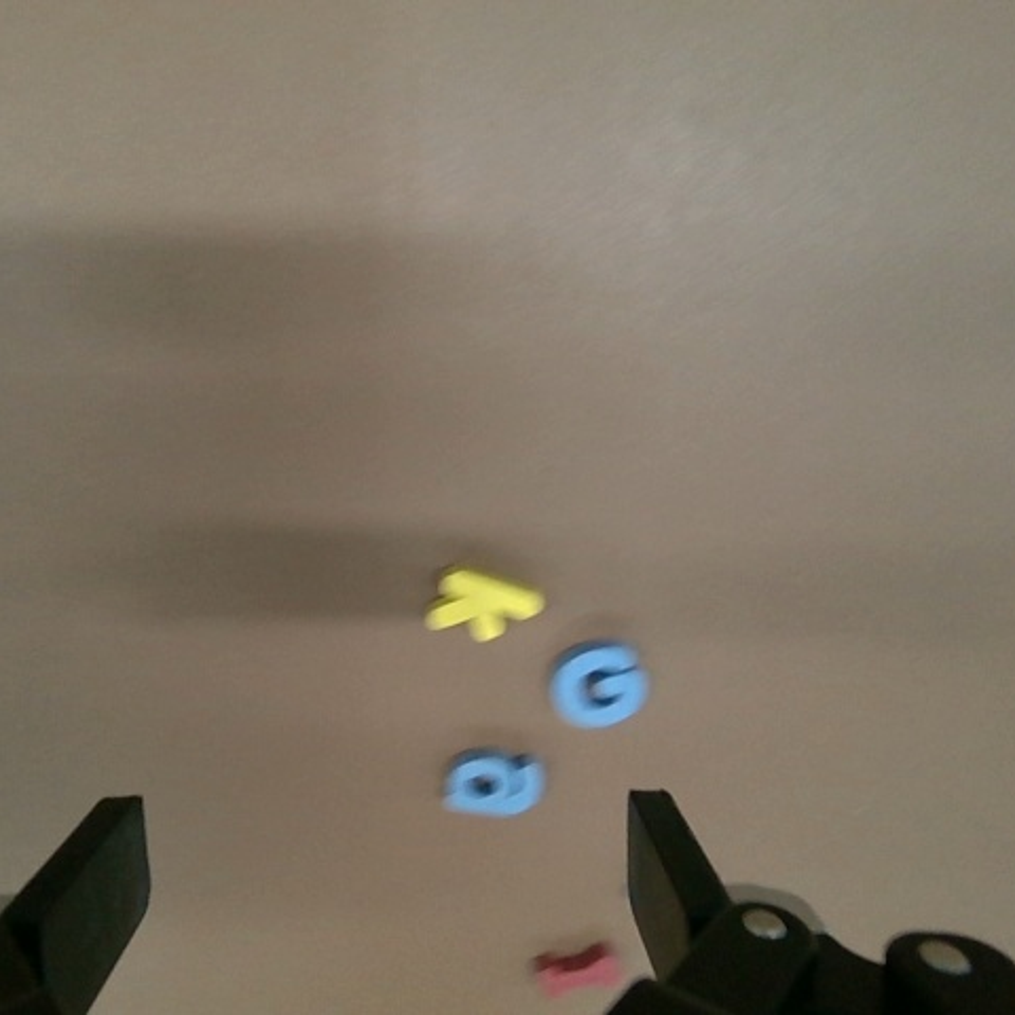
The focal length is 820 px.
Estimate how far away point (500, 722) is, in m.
0.303
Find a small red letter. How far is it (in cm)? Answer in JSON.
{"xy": [574, 969], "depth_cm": 33.6}
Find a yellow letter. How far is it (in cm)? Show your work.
Location: (478, 603)
Endpoints: (439, 595), (529, 619)
Size in pixels = √((529 - 439)² + (619 - 595)²) = 93 px
Real size ≈ 3.2 cm
Distance from the camera = focal length × real size / size in pixels = 820 × 3.2 / 93 = 28.2 cm
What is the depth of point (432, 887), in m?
0.328
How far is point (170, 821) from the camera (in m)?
0.319
